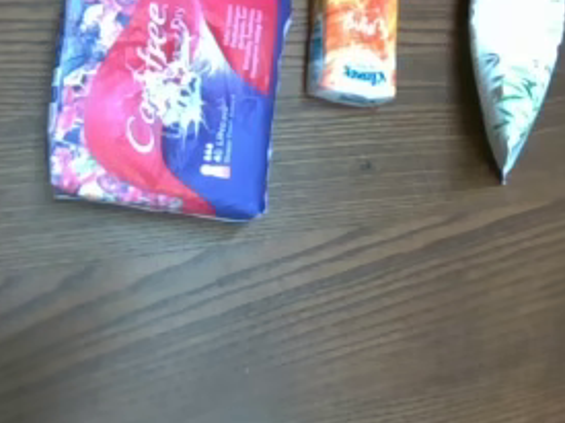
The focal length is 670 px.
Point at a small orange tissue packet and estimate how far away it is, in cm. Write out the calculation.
Pixel: (356, 1)
Edge pixels: (312, 36), (396, 39)
Span in pixels = sqrt((396 - 312)**2 + (39 - 36)**2) = 84 px
Actual span ~ 5.3 cm
Distance = focal length * actual span / span in pixels = 670 * 5.3 / 84 = 42.3 cm
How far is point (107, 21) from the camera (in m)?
0.349
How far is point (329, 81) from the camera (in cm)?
41.6
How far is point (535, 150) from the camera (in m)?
0.485
